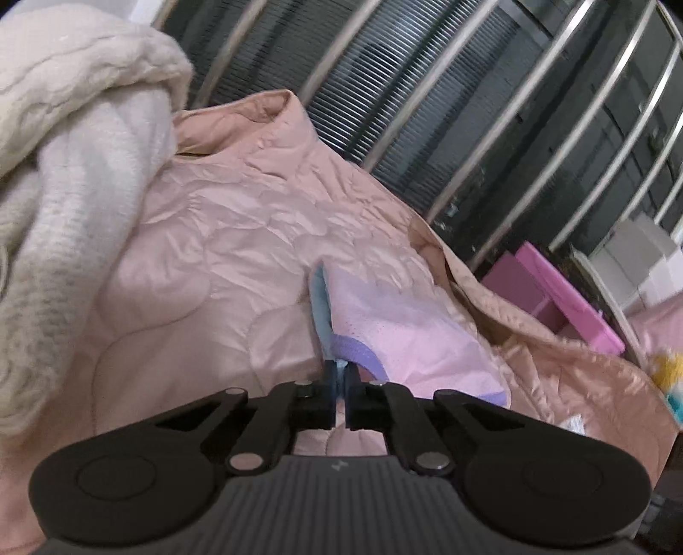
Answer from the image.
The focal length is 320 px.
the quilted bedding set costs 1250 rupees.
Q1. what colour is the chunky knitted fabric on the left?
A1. the knitted fabric is cream or off-white.

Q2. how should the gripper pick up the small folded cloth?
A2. pinch a folded edge and lift gently

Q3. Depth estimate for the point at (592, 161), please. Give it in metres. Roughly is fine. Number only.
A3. 0.44

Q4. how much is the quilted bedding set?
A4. the quilted bedding set costs 1250 rupees.

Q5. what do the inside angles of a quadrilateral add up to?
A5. they add up to 360 degrees.

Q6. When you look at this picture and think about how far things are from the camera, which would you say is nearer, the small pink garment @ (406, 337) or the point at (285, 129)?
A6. small pink garment @ (406, 337)

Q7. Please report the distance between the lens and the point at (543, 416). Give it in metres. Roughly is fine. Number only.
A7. 0.26

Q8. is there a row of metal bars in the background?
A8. yes, a row of metal bars runs across the background.

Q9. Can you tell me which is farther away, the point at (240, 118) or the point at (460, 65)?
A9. point at (460, 65)

